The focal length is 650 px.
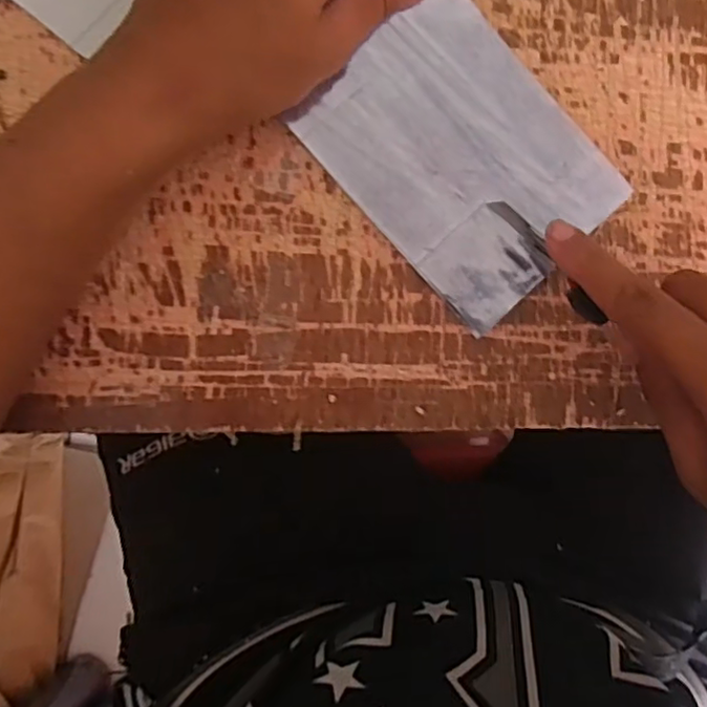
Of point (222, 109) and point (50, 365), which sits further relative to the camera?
point (50, 365)

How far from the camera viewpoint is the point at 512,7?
0.981ft

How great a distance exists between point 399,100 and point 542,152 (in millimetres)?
74

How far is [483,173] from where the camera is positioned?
0.30 m

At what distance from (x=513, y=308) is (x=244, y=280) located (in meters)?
0.13

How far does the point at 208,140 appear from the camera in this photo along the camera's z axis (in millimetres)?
276

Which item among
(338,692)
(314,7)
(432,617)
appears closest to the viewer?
(314,7)

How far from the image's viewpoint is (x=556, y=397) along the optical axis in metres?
0.31

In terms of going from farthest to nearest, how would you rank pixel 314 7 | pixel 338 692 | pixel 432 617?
pixel 432 617
pixel 338 692
pixel 314 7

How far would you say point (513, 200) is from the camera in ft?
0.98

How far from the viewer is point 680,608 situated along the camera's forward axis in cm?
47.8

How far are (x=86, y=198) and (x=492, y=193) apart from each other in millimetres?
168

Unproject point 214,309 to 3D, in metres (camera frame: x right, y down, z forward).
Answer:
(-0.060, -0.022, 0.316)

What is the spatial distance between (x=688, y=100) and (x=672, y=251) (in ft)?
0.26

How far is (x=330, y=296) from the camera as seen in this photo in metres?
0.31

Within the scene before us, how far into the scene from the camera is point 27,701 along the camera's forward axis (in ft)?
3.76

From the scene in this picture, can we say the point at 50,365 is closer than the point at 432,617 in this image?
Yes

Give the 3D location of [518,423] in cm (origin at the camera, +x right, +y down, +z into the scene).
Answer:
(8.2, 3.3, 31.3)

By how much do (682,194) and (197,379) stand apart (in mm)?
252

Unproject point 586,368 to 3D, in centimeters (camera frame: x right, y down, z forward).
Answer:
(11.6, 0.7, 30.8)

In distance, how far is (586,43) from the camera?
0.30 meters

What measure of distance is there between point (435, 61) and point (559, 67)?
64 mm
